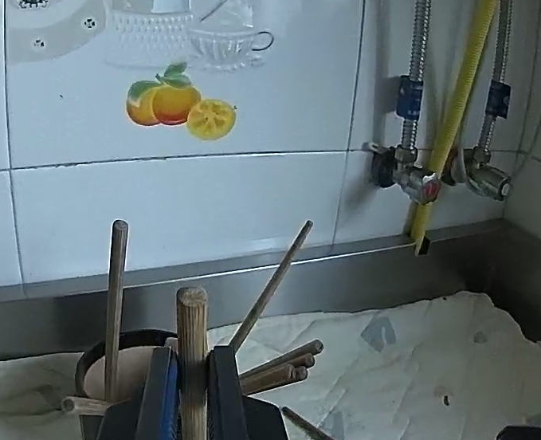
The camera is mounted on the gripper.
1. How far apart are point (x=358, y=111) and point (x=537, y=210) in real space, point to point? Use a full sentence.
The 3D distance between point (x=358, y=111) and point (x=537, y=210) comes to 34.9 centimeters.
2. Estimate the distance from the camera to point (x=244, y=301). Use a full sentence.
The estimated depth of point (x=244, y=301) from the camera is 49.0 centimeters.
3. Depth to point (x=537, y=210), please. Use a full sentence.
The range from the camera to point (x=537, y=210) is 64.7 centimeters.
